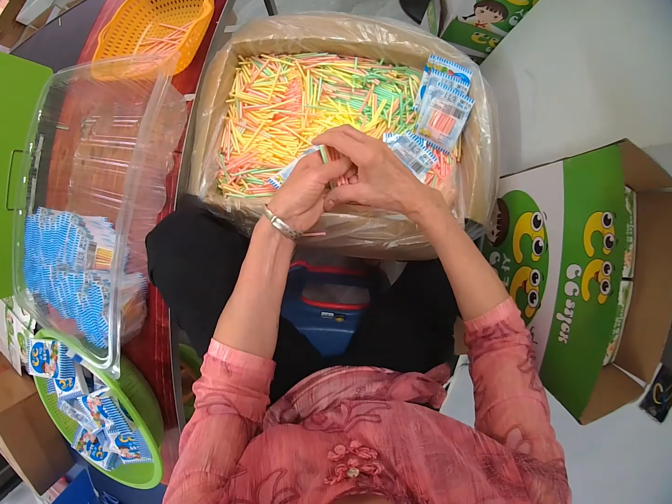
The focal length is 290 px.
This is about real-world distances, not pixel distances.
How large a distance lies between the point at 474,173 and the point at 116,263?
19.73 inches

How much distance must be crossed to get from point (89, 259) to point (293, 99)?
16.88 inches

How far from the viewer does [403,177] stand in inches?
12.50

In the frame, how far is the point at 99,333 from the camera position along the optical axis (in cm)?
30.2

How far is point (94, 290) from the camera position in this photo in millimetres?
303

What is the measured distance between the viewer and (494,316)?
302mm

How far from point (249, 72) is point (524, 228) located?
1.624ft

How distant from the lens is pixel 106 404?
0.280 meters

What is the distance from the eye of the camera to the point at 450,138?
0.411 meters

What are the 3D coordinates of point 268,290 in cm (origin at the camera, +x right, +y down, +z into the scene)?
(-7.8, 4.5, 32.2)

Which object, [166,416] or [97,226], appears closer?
[97,226]

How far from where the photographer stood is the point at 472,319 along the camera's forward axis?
1.076 ft

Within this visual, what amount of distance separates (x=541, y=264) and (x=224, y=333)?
1.409ft

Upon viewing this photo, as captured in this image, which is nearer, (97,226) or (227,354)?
(227,354)

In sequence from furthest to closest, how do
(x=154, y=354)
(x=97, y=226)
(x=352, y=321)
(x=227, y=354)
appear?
(x=352, y=321)
(x=154, y=354)
(x=97, y=226)
(x=227, y=354)

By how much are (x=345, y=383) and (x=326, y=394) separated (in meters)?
0.033

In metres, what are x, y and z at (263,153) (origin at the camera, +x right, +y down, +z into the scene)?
(-0.112, -0.155, 0.421)

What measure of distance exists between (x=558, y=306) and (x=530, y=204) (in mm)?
164

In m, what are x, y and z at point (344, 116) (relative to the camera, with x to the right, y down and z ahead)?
(0.017, -0.223, 0.434)

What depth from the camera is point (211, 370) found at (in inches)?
11.41

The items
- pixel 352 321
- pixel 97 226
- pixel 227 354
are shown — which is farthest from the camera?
pixel 352 321

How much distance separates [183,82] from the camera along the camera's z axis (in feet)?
1.189
